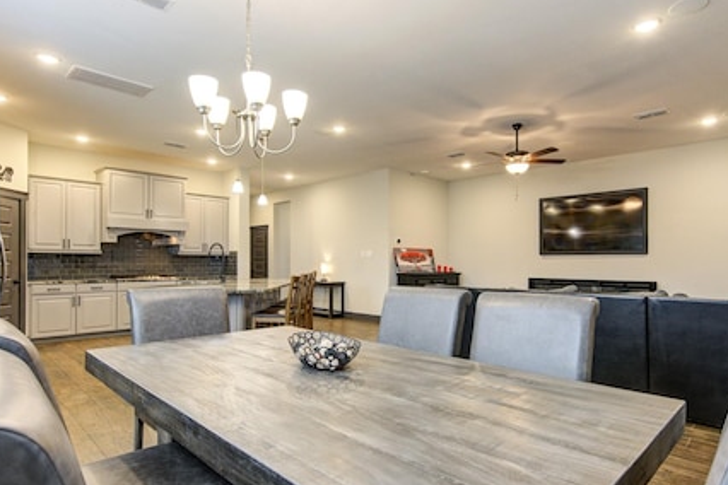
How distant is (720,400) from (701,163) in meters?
4.29

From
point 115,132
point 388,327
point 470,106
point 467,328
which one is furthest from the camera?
point 115,132

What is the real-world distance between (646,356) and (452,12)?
278cm

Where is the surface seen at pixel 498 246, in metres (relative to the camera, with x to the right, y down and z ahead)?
(2.44, 0.09, 7.91)

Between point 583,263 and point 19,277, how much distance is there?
7.81m

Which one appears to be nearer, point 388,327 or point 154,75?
point 388,327

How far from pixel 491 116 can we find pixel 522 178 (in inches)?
122

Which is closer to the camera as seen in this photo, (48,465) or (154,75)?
(48,465)

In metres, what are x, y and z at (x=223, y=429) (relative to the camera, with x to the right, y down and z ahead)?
(-0.33, 0.44, 1.03)

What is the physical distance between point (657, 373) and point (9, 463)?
12.1 ft

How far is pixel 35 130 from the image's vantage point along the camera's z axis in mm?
5684

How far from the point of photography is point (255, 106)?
2.29 metres

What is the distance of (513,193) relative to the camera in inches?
305

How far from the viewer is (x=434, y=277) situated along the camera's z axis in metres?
7.87

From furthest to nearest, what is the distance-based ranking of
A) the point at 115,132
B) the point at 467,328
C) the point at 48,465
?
the point at 115,132
the point at 467,328
the point at 48,465

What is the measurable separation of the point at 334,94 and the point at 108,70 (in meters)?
1.90

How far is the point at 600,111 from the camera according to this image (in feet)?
15.3

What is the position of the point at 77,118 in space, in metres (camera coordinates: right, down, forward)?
(-3.18, -1.37, 5.17)

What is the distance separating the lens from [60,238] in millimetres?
6193

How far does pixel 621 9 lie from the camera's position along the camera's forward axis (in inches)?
112

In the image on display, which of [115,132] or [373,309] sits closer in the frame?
[115,132]

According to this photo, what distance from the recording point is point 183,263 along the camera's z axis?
7538mm

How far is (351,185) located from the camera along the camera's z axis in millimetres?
8165
